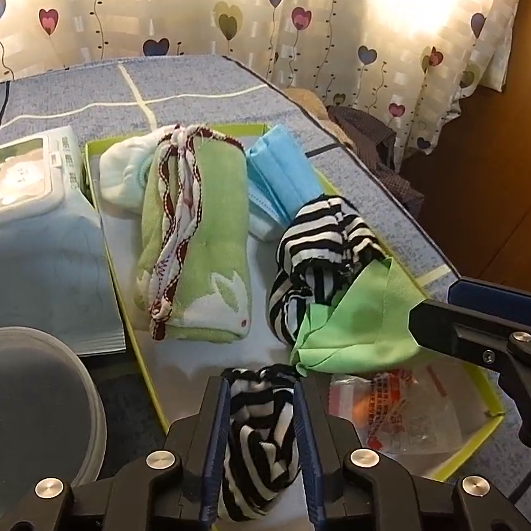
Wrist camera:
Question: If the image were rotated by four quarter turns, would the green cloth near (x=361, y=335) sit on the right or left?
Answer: right

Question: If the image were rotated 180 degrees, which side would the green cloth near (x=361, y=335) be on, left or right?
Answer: left

